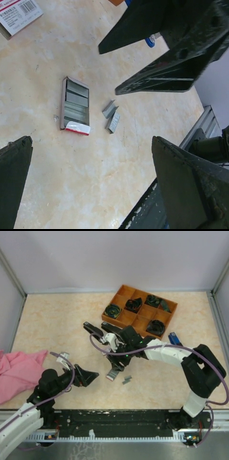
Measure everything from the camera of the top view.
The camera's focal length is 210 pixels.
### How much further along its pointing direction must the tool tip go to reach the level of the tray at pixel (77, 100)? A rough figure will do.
4 inches

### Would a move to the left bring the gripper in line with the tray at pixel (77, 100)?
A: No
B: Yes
B

